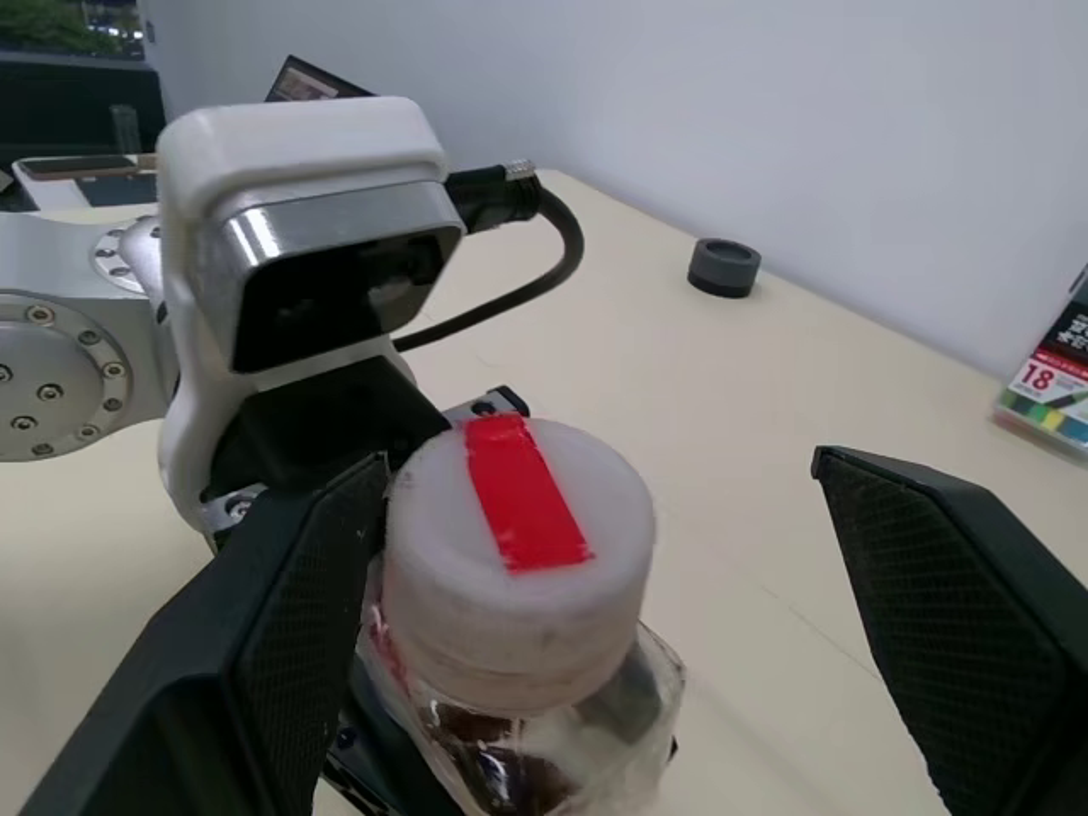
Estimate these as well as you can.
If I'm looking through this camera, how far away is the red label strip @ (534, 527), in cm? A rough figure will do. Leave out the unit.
10
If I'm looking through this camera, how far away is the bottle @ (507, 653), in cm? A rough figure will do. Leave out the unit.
9
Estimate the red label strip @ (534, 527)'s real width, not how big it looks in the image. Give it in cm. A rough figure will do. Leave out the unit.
1
